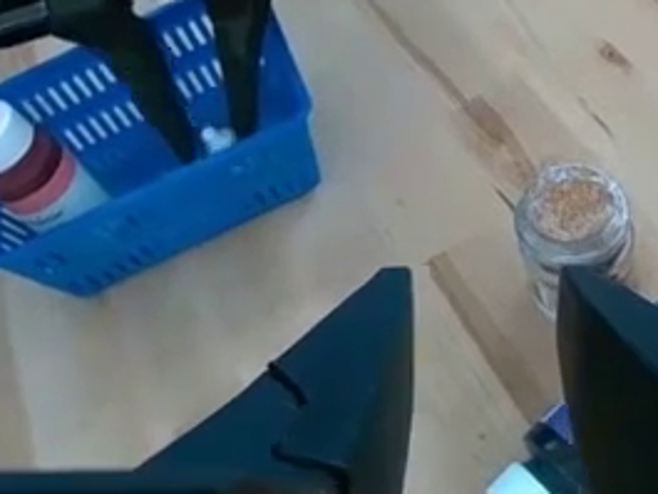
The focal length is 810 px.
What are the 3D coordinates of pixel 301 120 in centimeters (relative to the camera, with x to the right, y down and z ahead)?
(-1.0, -5.1, 32.8)

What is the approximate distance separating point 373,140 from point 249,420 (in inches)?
12.77

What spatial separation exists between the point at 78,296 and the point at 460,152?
189 millimetres

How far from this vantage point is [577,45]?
370 mm

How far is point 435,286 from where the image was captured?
13.04 inches

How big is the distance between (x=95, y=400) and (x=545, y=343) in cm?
19.0

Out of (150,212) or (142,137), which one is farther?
(142,137)

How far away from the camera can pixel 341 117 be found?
398 mm

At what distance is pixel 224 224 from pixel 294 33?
0.429 feet

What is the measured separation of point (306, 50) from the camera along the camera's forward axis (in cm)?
43.3

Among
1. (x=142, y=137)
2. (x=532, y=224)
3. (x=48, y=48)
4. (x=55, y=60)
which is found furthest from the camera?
(x=48, y=48)

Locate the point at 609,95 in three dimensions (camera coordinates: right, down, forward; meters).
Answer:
(0.127, -0.068, 0.349)

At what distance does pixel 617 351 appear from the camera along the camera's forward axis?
8.1 cm

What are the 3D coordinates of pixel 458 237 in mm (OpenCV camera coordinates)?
(55, -4, 339)

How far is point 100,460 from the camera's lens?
1.130 feet

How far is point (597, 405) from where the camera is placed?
0.088 metres

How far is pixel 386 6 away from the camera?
1.414ft

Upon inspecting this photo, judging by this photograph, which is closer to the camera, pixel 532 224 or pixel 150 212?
pixel 532 224

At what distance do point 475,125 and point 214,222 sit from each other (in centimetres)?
12.6

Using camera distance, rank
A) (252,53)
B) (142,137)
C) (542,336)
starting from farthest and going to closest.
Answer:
1. (142,137)
2. (252,53)
3. (542,336)

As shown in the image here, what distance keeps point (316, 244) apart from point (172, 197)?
0.065 metres

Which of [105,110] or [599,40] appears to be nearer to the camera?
[599,40]

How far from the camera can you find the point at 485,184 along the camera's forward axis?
0.348m
